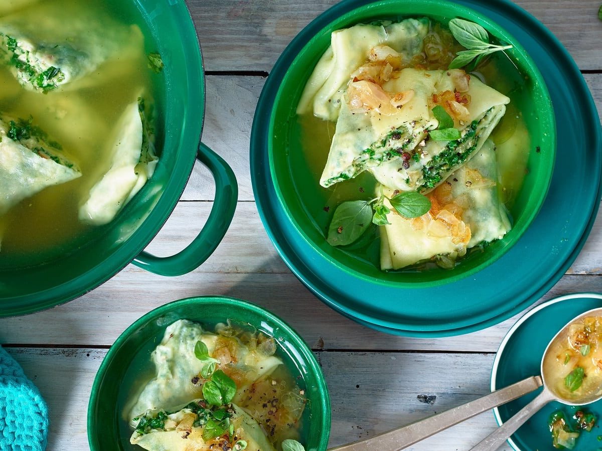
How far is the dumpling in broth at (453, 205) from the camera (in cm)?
65.3
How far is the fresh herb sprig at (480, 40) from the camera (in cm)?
62.3
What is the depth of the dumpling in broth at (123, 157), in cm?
63.5
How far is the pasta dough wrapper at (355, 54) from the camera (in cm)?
64.2
